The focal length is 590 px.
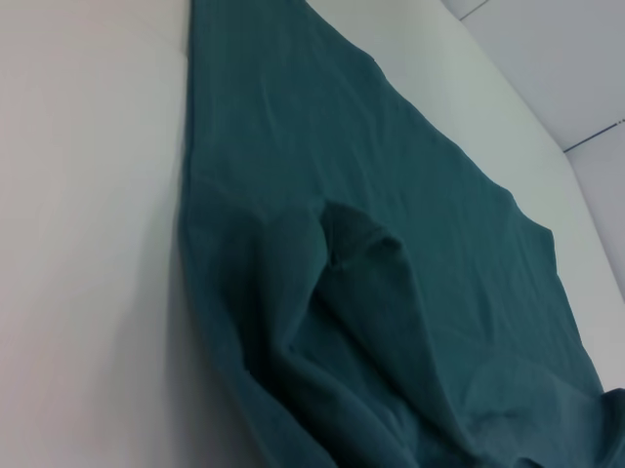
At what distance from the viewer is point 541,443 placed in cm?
41.9

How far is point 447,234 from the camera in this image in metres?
0.478

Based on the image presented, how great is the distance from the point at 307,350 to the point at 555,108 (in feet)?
2.991

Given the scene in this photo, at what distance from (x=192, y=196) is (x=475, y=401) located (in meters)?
0.233

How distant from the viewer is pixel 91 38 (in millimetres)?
260

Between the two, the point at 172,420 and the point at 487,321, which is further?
the point at 487,321

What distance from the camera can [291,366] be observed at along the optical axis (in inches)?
9.38

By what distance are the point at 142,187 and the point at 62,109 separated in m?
0.041

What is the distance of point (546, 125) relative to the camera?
1055mm

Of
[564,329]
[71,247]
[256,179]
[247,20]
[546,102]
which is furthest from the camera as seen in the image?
[546,102]

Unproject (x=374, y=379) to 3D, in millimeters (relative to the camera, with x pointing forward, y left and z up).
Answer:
(293, -34, -70)

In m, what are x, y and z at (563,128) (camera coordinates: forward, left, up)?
(1.063, -0.457, 0.195)

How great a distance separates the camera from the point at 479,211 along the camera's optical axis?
563 millimetres

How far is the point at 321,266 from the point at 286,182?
81 millimetres

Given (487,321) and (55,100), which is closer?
(55,100)

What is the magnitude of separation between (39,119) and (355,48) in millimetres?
329

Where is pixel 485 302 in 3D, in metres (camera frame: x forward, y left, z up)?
(0.474, -0.143, -0.051)

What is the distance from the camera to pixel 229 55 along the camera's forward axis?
33.9 centimetres

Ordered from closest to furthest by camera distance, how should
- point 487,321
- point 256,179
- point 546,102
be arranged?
point 256,179
point 487,321
point 546,102

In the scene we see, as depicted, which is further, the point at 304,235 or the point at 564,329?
the point at 564,329

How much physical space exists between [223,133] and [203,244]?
3.00 inches

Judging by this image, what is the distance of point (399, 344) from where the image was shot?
0.940ft

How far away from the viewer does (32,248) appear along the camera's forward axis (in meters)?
0.193
